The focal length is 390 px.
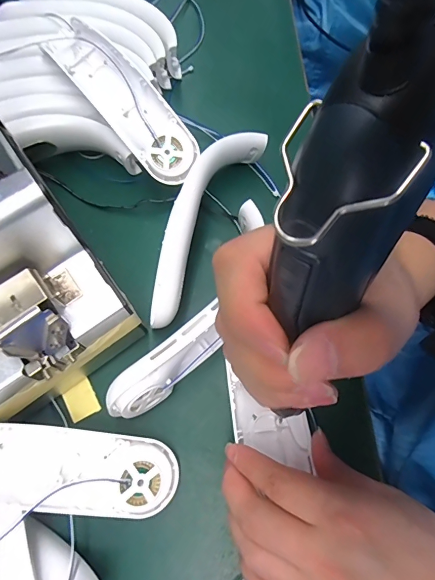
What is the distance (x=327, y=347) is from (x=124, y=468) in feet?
0.661

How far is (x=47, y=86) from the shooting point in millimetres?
376

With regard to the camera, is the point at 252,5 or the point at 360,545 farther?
the point at 252,5

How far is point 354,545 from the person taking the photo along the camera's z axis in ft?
0.650

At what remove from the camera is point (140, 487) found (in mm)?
271

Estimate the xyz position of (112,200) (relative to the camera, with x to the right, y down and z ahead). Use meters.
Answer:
(-0.103, -0.088, 0.383)

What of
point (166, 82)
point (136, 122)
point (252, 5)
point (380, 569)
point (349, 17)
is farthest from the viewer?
point (349, 17)

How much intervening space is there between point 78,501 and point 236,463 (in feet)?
0.365

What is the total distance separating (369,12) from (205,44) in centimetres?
41.6

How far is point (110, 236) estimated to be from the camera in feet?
1.216

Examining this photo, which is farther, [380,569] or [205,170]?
[205,170]

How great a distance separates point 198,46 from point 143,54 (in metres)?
0.089

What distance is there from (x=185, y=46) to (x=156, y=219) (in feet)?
0.783

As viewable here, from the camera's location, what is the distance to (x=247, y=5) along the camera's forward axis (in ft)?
1.605

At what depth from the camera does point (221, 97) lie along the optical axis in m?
0.436

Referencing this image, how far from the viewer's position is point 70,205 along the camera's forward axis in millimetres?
384

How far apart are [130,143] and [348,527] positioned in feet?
1.076

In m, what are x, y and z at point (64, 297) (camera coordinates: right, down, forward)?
(-0.103, 0.005, 0.265)

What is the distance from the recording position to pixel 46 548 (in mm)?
269

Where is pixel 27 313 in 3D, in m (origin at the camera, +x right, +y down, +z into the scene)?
(-0.116, 0.014, 0.240)

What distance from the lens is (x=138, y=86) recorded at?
1.167 ft

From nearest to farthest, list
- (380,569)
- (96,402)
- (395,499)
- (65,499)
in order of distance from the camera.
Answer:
(380,569), (395,499), (65,499), (96,402)

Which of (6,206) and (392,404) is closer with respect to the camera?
(6,206)
